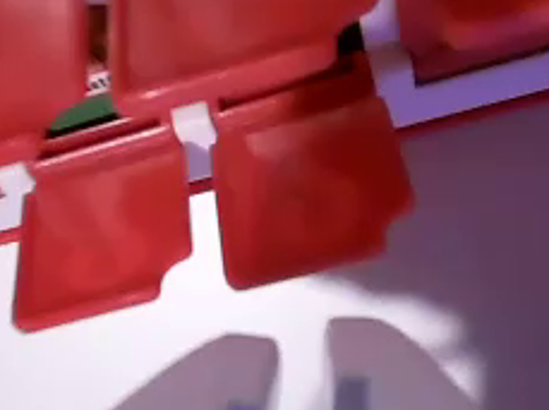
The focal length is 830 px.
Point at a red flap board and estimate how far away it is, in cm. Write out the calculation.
Position in the image: (310, 176)
Endpoints: (215, 198), (395, 147)
Span in the image = sqrt((395 - 215)^2 + (198 - 147)^2) = 187 px
Actual span: about 2.7 cm
Depth = focal length * actual span / span in the image = 830 * 2.7 / 187 = 12.0 cm
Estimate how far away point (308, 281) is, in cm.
15.3
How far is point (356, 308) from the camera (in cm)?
15.3
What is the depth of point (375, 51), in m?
0.123
